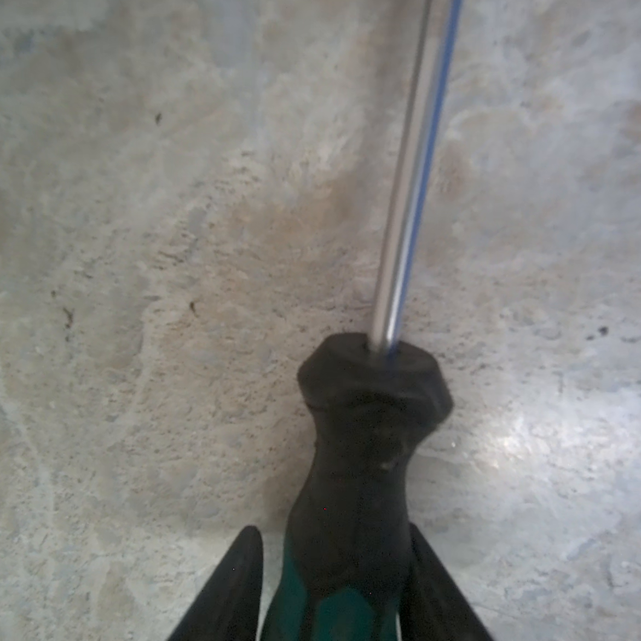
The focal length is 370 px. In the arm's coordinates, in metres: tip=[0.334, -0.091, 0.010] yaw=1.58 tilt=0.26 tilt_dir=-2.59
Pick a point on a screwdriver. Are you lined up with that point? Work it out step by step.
Screwdriver: pixel (387, 571)
Spot straight below the gripper: (332, 535)
Error right in the image ~ 0.014 m
Error up in the image ~ 0.010 m, ignoring height (the point only appears below the landing spot because of the viewpoint)
Image right, in the arm's axes = (cos(yaw), sin(yaw)) = (cos(1.58), sin(1.58)) = (-0.009, 1.000)
Image up, in the arm's axes = (-sin(yaw), cos(yaw)) = (-1.000, -0.009)
Move = error right * image right + error up * image up = 0.014 * (-0.009, 1.000) + 0.010 * (-1.000, -0.009) = (-0.010, 0.014) m
Target = tip + move = (0.334, -0.091) + (-0.010, 0.014) = (0.324, -0.077) m
Distance to move = sqrt((-0.010)**2 + 0.014**2) = 0.017 m
Lined up (within 0.02 m)? 0.017 < 0.02, so yes
